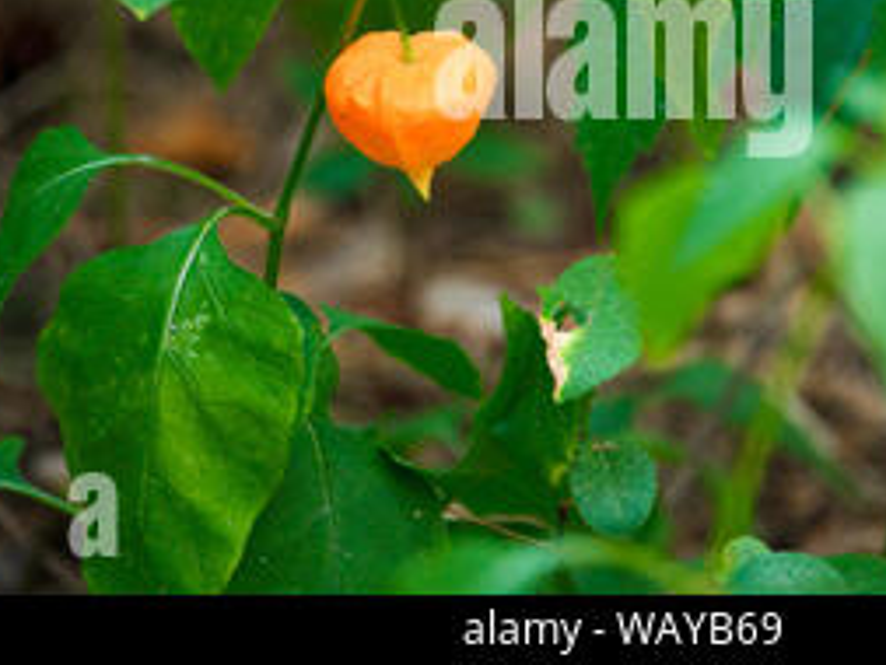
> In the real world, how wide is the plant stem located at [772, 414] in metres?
0.006 m.
